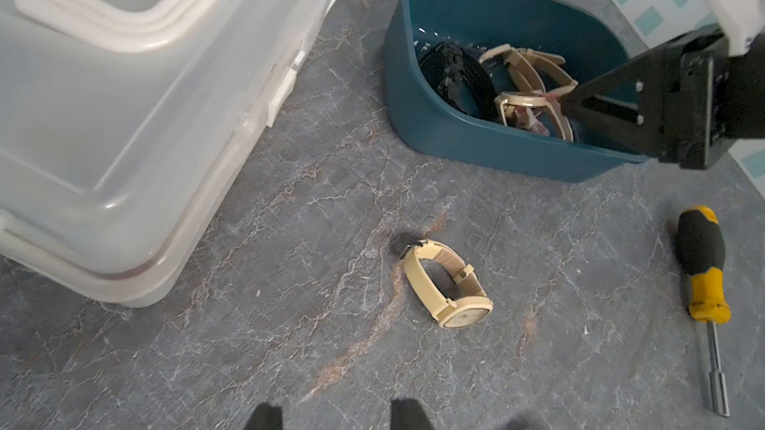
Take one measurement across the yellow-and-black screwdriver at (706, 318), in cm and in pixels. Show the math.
Real span ≈ 17.5 cm
Edge pixels: (697, 206), (714, 411)
Span in pixels = √((714 − 697)² + (411 − 206)²) = 206 px
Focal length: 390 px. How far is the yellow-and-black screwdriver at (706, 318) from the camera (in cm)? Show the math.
Depth = focal length × real span ÷ span in pixels = 390 × 17.5 ÷ 206 = 33.1 cm
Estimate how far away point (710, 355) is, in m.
0.333
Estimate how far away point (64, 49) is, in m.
0.128
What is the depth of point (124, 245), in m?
0.136
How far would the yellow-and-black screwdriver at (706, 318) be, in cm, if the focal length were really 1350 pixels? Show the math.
Depth = focal length × real span ÷ span in pixels = 1350 × 17.5 ÷ 206 = 114.7 cm
